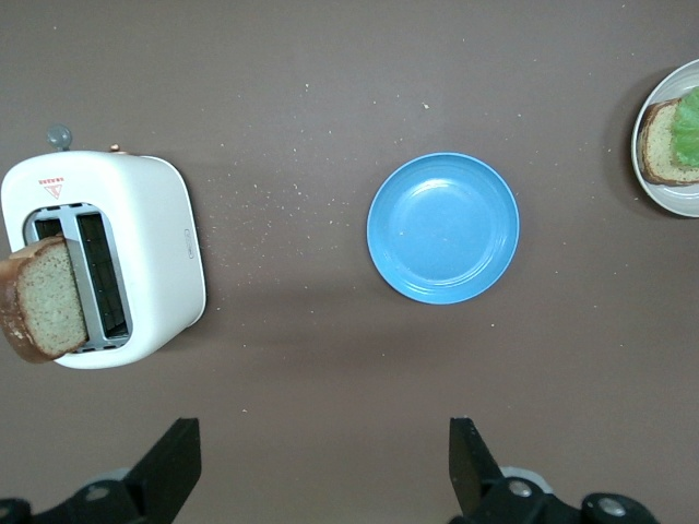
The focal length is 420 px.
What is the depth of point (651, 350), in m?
0.605
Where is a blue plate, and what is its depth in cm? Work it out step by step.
Position in the image: (442, 226)
Edges: (367, 228), (518, 228)
Span in pixels = 518 - 367 = 151 px
True span ≈ 19.7 cm
Depth = focal length * true span / span in pixels = 420 * 19.7 / 151 = 54.8 cm
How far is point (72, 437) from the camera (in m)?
0.626
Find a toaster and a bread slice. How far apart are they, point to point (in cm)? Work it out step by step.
Toaster: at (120, 207), depth ≈ 40.8 cm
Bread slice: at (42, 321), depth ≈ 37.2 cm
Offset across the image ≈ 11.7 cm
Depth offset = 40.8 - 37.2 = 3.6 cm
Total distance = sqrt(offset across the image^2 + depth offset^2) = sqrt(11.7^2 + 3.6^2) = 12.2 cm
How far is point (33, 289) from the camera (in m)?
0.367
